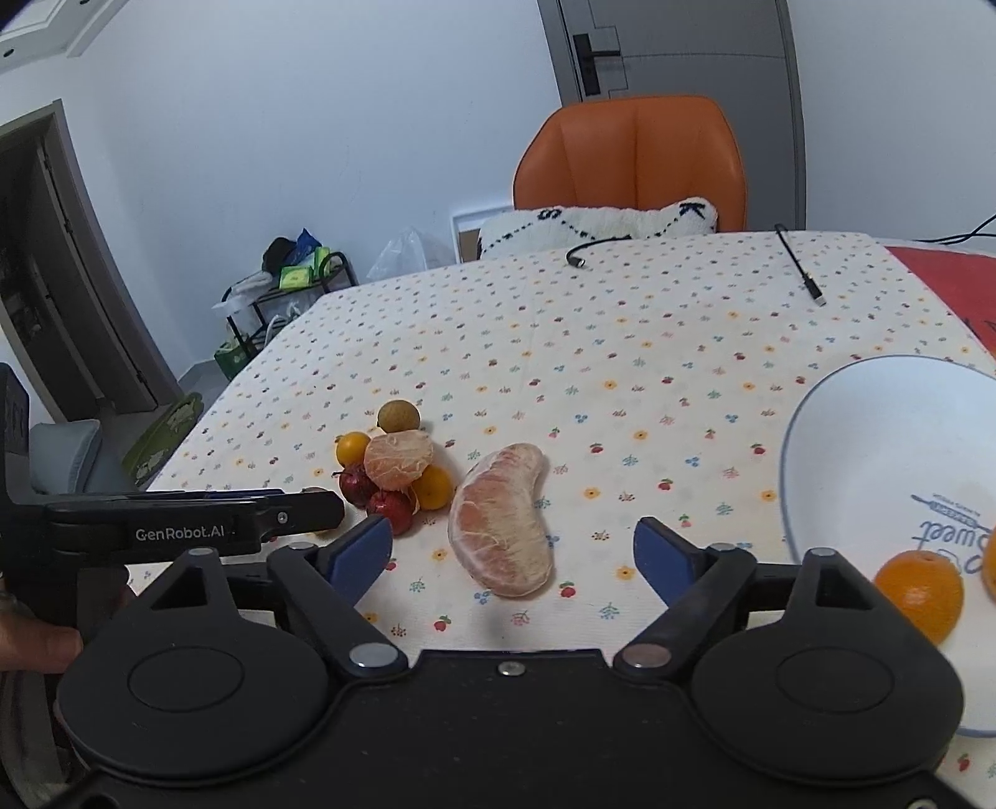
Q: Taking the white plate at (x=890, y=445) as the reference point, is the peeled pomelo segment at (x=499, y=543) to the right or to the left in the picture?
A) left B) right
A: A
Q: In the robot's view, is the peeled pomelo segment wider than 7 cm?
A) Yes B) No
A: B
